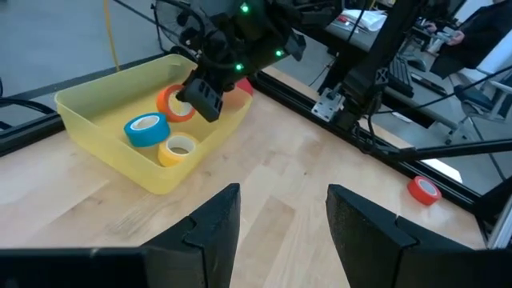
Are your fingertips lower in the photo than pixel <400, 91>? yes
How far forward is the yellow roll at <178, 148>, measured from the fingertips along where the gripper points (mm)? roughly 276 mm
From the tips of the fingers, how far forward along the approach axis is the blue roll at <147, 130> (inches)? roughly 10.0 in
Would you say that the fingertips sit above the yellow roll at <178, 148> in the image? no
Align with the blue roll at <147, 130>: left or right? left
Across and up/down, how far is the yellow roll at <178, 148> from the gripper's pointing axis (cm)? 13.4 cm to the left, 8.3 cm down
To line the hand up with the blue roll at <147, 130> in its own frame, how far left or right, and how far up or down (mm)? 167 mm to the left, 48 mm down
